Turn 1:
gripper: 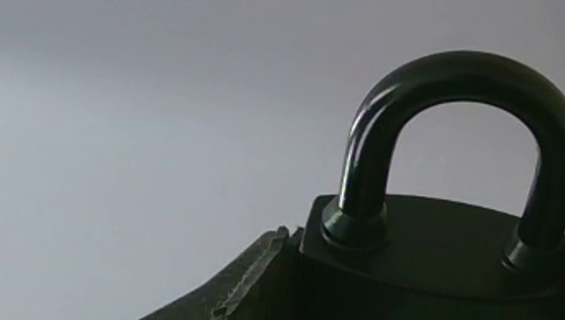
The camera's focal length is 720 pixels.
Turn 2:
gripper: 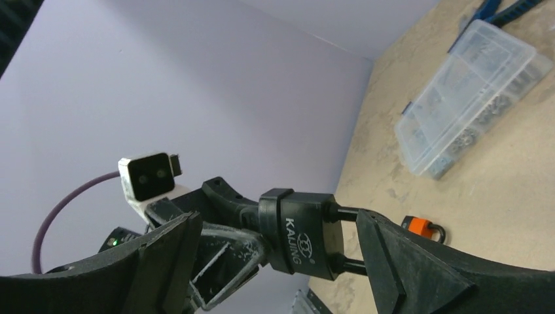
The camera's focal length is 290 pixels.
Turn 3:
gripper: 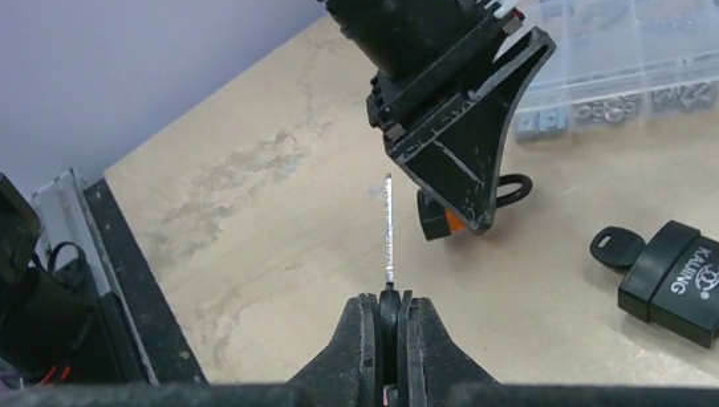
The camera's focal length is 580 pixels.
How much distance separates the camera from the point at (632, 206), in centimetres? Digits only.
34.6
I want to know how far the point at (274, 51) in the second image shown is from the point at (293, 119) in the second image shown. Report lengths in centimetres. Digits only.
21.6
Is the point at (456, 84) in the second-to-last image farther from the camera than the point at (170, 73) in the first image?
no
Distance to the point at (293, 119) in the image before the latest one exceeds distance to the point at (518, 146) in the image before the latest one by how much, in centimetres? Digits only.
52.3
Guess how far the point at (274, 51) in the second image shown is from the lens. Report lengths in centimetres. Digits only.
85.5
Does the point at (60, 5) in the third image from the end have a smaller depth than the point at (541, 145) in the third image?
no
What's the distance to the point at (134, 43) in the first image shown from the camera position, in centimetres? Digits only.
85.6
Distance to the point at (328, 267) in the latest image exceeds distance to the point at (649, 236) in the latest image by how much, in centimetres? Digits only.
9.6
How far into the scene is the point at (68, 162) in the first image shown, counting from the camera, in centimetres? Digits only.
85.7
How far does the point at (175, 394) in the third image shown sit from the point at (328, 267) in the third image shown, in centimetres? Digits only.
38.9
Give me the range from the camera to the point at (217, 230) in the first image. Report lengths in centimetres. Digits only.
81.4
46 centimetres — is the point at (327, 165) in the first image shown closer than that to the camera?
no
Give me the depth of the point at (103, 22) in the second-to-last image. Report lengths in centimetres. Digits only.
77.0
